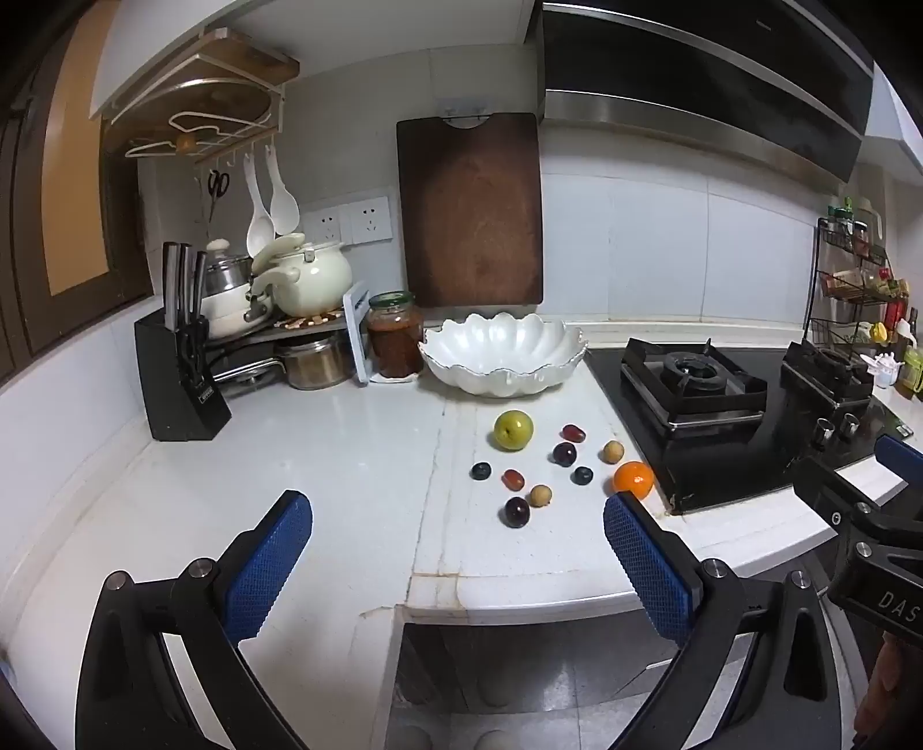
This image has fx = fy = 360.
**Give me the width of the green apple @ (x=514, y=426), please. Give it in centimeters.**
approx. 4.6 cm

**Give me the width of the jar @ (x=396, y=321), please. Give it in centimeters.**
approx. 9.3 cm

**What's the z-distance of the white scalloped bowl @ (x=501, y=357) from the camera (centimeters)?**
approx. 67.4 cm

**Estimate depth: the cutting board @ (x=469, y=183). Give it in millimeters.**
approx. 582 mm

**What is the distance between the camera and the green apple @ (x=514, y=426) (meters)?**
approx. 0.415 m

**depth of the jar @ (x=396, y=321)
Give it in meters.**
approx. 0.590 m

